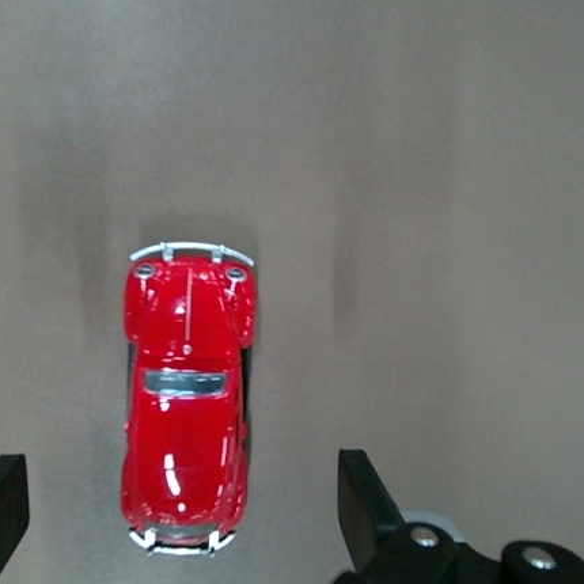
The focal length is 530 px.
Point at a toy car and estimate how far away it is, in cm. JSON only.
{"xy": [192, 291], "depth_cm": 16.9}
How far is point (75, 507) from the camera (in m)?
0.20
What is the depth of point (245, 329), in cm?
17.5
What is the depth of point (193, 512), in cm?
16.8
